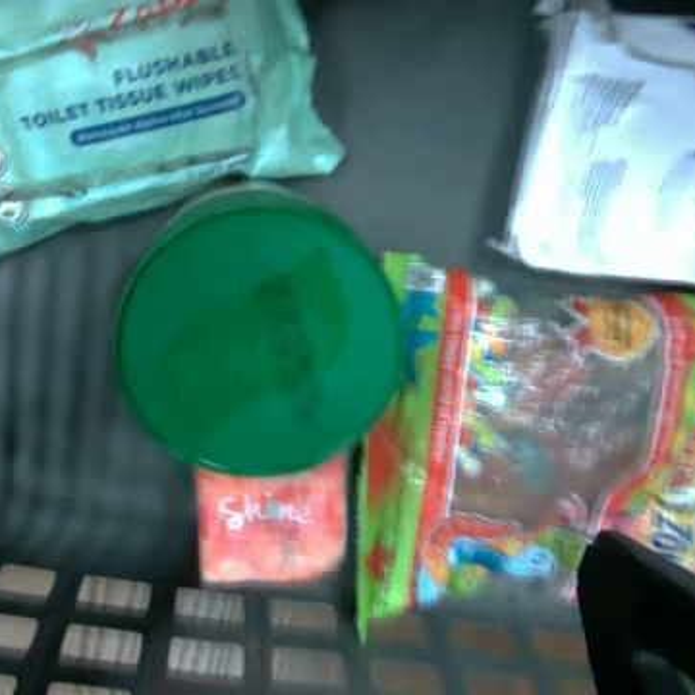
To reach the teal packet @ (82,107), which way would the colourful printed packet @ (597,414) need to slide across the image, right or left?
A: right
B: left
B
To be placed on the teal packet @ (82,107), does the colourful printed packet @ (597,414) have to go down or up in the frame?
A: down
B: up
B
